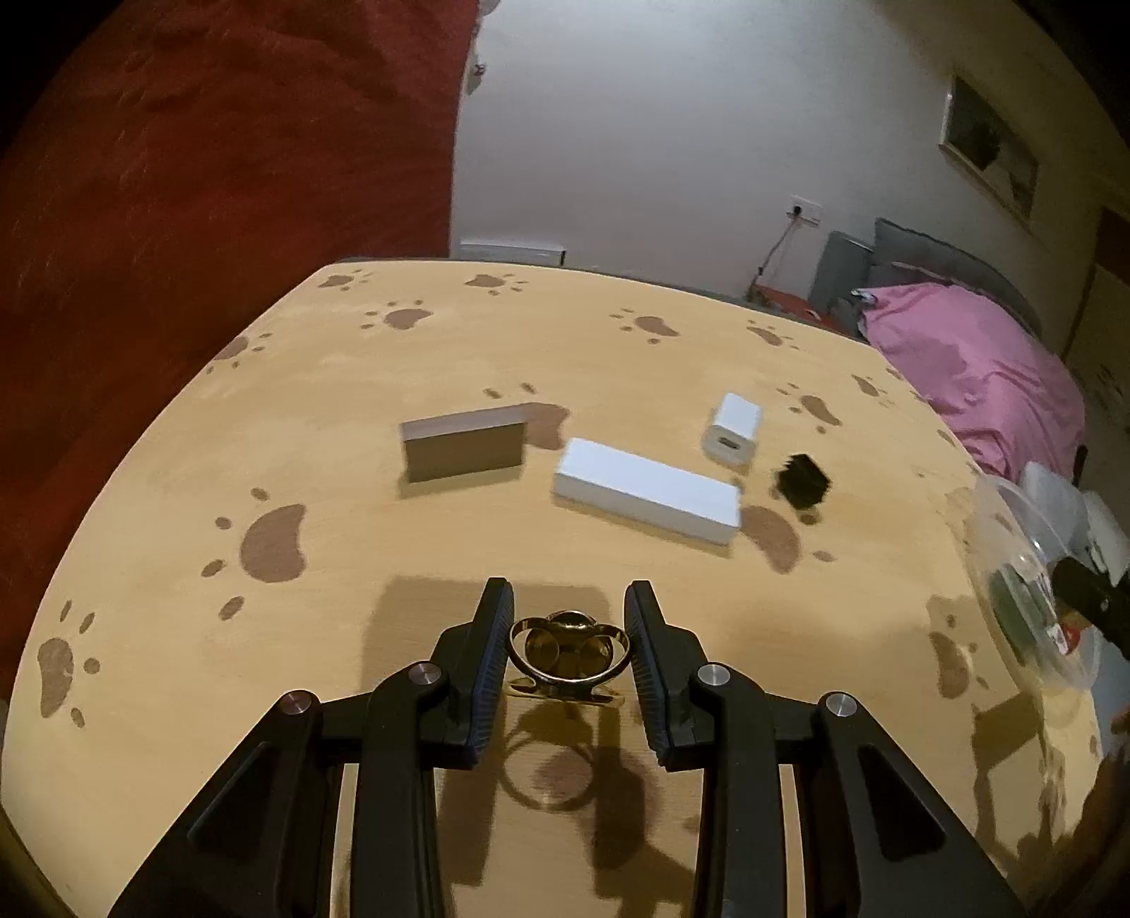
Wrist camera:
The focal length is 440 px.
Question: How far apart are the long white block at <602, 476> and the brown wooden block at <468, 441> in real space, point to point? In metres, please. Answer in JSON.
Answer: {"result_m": 0.064}

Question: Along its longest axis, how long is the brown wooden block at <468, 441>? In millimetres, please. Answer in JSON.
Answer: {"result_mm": 58}

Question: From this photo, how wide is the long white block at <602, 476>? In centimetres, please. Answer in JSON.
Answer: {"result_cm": 3.0}

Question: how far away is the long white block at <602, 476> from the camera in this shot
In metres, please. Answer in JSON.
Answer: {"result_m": 0.200}

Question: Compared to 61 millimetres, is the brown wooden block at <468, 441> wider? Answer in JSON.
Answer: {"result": false}

